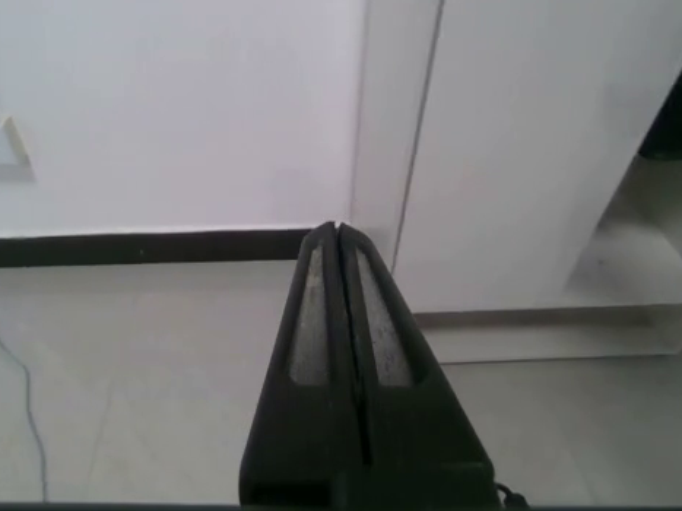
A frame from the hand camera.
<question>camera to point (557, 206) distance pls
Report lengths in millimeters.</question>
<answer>That's 625 millimeters.</answer>
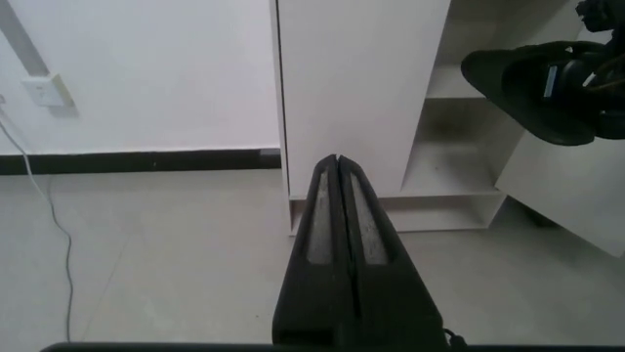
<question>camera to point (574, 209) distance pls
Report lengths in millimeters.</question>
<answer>That's 640 millimeters.</answer>
